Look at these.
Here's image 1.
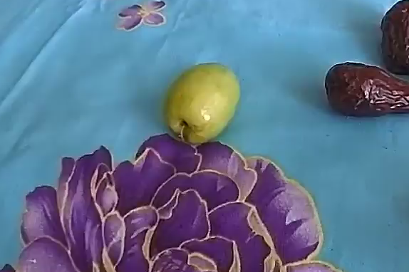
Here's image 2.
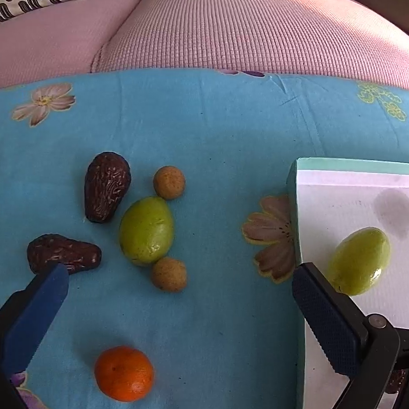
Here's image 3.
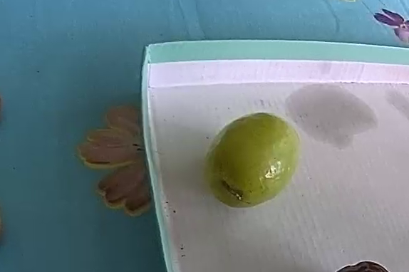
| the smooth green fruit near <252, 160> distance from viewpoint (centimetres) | 18.7 |
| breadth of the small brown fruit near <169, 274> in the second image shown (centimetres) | 2.3 |
